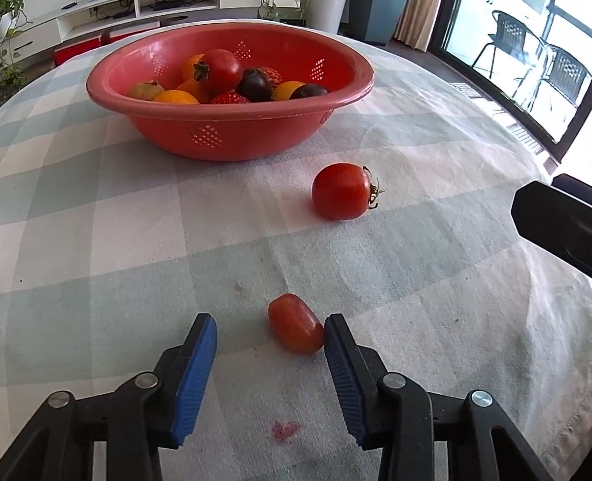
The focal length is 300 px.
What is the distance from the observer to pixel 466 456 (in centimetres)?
5.2

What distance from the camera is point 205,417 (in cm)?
10.6

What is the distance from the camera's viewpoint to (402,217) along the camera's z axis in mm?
186

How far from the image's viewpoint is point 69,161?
0.599ft

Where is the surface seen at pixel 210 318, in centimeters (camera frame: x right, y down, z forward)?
(-3.3, 3.0, 11.2)

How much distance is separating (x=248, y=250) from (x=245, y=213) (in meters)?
0.026

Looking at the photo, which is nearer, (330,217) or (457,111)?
(330,217)

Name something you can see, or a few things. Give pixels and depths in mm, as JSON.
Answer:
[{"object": "larger round tomato", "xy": [341, 191], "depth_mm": 163}, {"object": "small red stain", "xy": [285, 430], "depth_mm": 108}, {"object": "red perforated bowl", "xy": [229, 137], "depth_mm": 159}, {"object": "small oblong tomato", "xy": [295, 324], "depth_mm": 122}, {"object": "checked cloth", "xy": [32, 235], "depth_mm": 140}]

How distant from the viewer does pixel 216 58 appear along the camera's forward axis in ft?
0.584

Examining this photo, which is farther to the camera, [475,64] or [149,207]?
[475,64]

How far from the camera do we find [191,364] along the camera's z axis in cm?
8.3

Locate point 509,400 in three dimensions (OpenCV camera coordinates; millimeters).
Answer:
(122, 87, 120)

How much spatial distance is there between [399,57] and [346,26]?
2.151m

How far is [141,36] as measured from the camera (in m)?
0.375

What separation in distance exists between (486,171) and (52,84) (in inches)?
20.42

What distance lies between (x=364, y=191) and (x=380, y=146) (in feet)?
0.286

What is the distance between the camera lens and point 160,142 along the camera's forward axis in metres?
0.171
